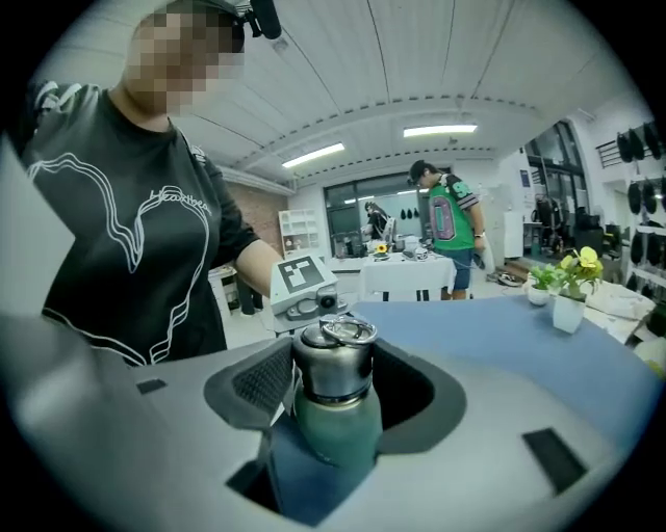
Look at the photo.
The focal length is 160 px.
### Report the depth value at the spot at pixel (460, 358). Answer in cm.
The spot at pixel (460, 358) sits about 18.1 centimeters away.

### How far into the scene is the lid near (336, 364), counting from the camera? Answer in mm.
Roughly 87 millimeters from the viewpoint.

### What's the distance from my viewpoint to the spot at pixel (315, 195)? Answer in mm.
Close to 4278 millimeters.

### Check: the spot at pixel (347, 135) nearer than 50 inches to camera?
nope

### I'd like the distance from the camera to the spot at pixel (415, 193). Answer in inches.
About 139.5 inches from the camera.

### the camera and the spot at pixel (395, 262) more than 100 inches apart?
nope

